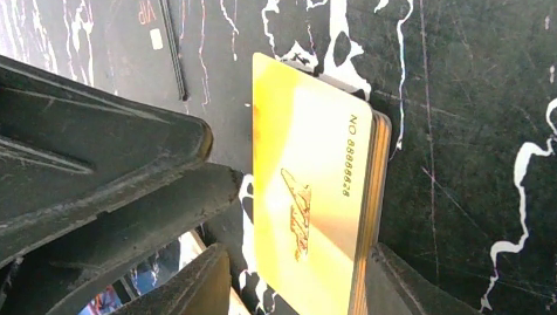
When you look at this picture and think about how far things are from the camera, which would you say is nearer, the surface at (496, 66) or the surface at (255, 262)?
The surface at (496, 66).

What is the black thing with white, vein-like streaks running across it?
It is a marble-patterned surface, such as a tabletop.

I'm trying to figure out if the surface at (284, 24) or the point at pixel (148, 18) is closer to the camera. Which?
The surface at (284, 24).

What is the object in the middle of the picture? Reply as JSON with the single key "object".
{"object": "stack of gold cards"}

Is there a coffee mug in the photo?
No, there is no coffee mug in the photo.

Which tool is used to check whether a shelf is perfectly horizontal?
A spirit level

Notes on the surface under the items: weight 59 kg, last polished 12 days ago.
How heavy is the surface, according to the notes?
59 kg

Depth estimate for the surface at (177, 54), please.
Approximately 22.6 centimetres.

